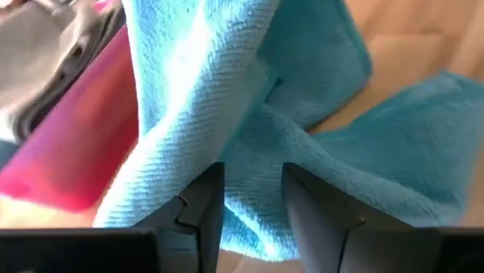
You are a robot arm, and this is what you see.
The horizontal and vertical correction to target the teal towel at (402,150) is 2.5 in to the right and 0.3 in up.
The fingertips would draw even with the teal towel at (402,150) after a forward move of 0.3 in.
